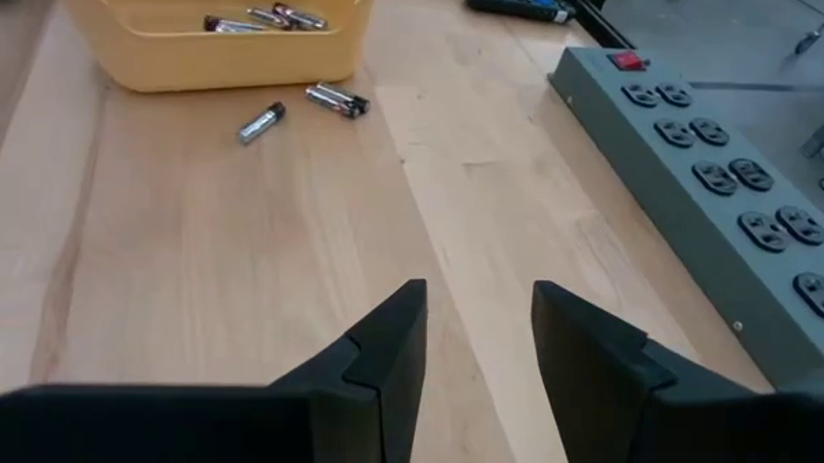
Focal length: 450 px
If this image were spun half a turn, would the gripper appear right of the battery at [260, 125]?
no

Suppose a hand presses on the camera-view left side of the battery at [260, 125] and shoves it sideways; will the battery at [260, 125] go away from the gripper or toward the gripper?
toward the gripper

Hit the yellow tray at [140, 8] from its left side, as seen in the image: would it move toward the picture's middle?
yes

